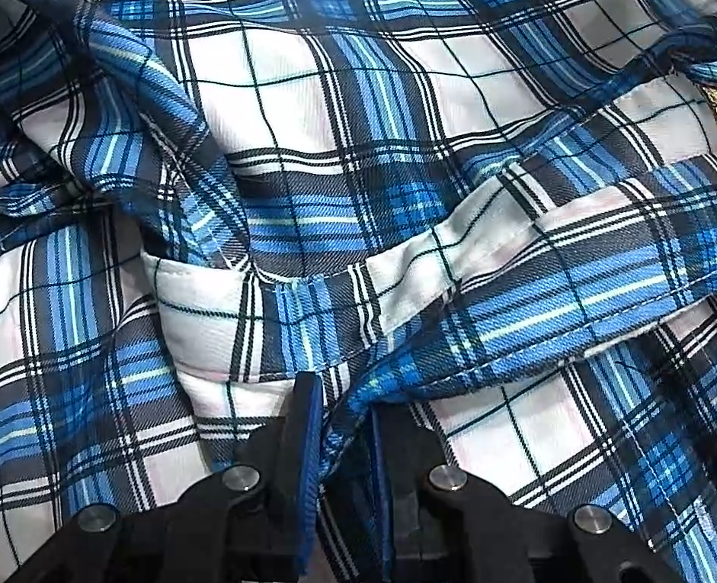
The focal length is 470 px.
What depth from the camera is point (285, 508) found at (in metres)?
0.08

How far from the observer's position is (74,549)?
0.189 feet

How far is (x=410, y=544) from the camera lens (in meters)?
0.07

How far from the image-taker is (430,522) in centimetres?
7.5

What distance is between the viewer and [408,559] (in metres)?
0.07

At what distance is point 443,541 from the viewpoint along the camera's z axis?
71mm

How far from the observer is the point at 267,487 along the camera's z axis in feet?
0.26
